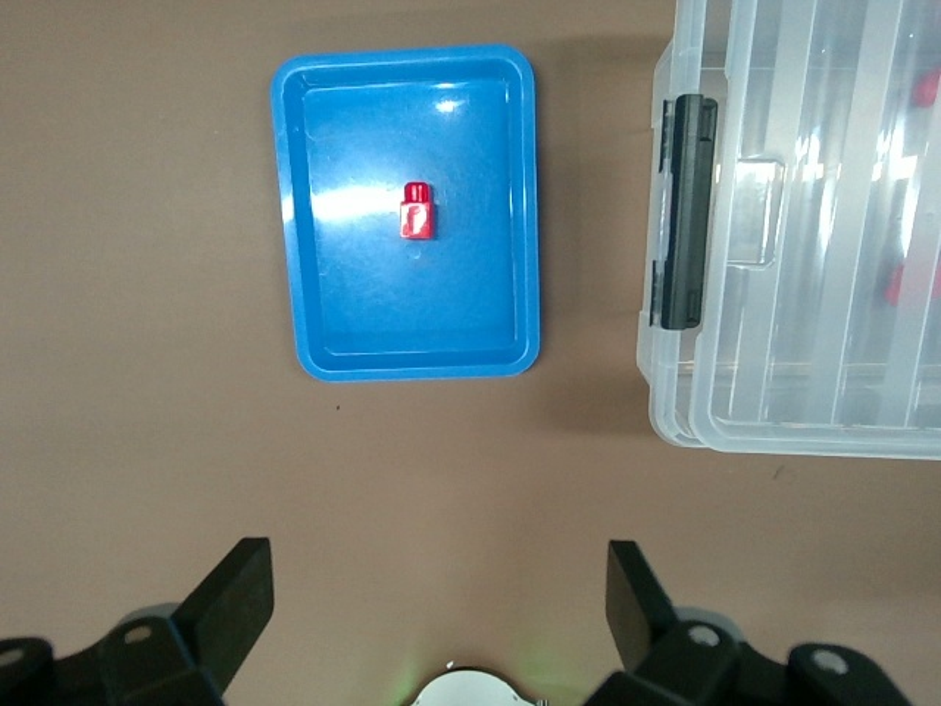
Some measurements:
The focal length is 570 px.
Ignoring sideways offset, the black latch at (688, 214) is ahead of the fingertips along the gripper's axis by 11 inches.
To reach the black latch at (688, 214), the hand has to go right.
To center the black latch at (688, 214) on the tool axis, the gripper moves 7 inches right and 6 inches up.
